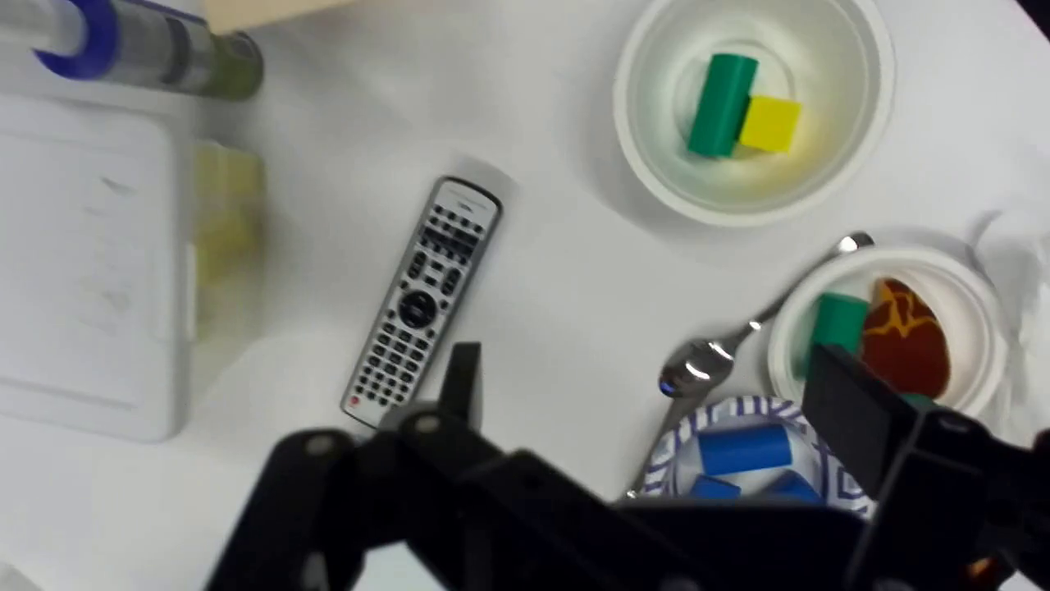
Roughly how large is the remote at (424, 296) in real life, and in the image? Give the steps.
Real size ≈ 20.6 cm
Endpoints: (367, 424), (475, 185)
Size in the image = sqrt((475 - 367)^2 + (424 - 185)^2) = 262 px
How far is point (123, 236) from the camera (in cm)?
34.4
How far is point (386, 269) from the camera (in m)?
0.465
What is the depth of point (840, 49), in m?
0.358
